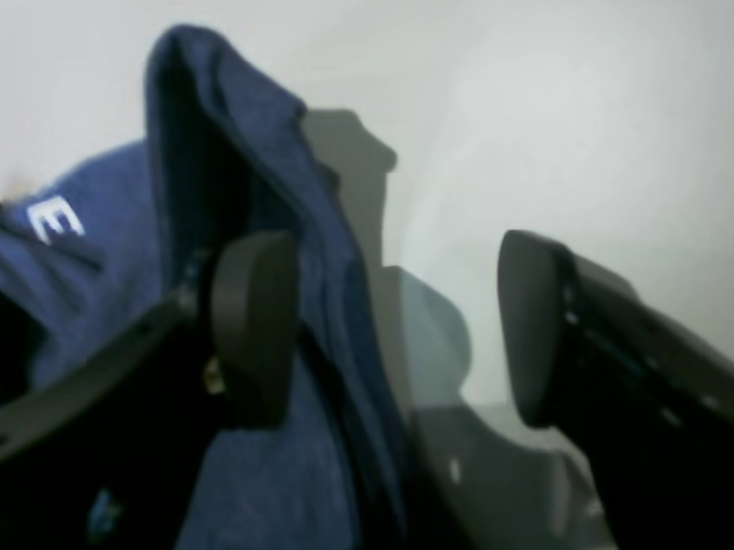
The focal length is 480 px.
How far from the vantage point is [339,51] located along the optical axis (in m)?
0.154

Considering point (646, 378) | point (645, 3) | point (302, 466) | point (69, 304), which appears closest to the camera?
point (646, 378)

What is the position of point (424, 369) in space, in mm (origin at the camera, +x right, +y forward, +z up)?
(17, 141, -28)

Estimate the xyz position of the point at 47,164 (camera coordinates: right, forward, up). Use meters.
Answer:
(-0.161, 0.262, 0.056)

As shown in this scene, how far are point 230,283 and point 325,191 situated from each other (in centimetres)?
4.7

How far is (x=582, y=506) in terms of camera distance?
0.380 ft

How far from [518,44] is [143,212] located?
144mm

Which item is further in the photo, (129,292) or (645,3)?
(129,292)

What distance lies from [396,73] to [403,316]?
2.87 inches

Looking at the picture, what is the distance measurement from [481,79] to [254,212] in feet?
0.246

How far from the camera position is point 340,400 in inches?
5.73

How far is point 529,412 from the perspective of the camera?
90 mm

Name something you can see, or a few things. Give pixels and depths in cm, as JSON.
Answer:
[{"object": "shirt", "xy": [89, 238], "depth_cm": 20.1}]

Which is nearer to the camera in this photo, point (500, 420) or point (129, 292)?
point (500, 420)

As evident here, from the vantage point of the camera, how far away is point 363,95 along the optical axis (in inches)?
5.87

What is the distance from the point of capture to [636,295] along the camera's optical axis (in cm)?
10.7

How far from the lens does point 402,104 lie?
5.56 inches

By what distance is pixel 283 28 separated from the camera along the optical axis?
16.6cm
